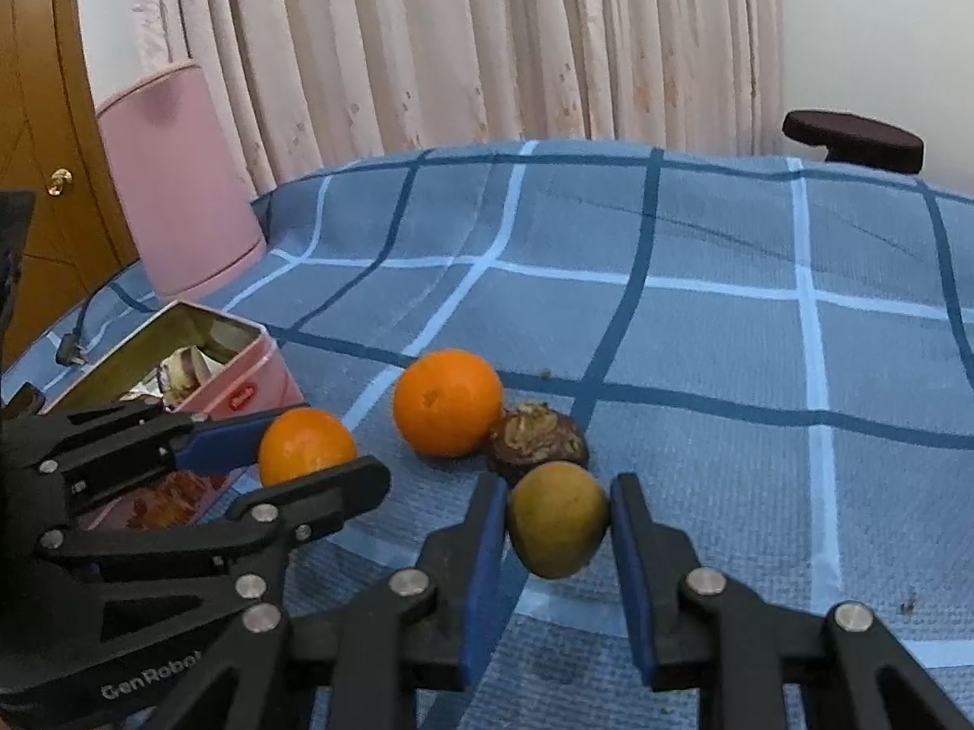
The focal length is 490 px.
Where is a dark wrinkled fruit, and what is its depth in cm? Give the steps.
Pixel: (537, 441)
Edge pixels: (485, 449), (580, 429)
Size in the image = sqrt((580 - 485)^2 + (449 - 429)^2) = 97 px
True size ≈ 3.6 cm
Distance = focal length * true size / size in the image = 490 * 3.6 / 97 = 18.2 cm
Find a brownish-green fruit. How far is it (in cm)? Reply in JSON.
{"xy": [556, 519], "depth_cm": 10.8}
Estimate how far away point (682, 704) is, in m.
0.11
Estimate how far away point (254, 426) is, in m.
0.15
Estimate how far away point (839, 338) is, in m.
0.23
